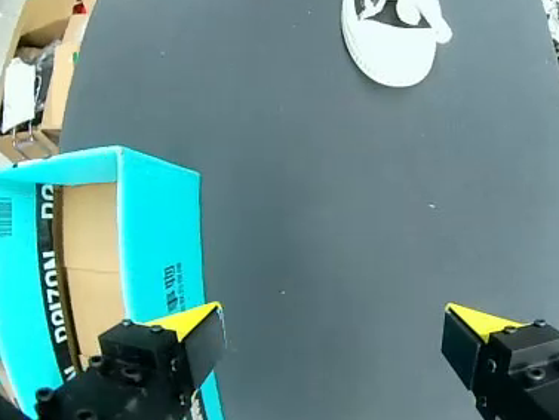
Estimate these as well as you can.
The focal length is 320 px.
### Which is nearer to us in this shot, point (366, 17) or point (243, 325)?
point (366, 17)

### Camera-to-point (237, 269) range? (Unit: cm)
~32.2 cm

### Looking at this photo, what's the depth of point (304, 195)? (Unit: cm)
~31.3 cm

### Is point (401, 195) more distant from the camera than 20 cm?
yes

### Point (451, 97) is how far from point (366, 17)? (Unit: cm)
~13.0 cm

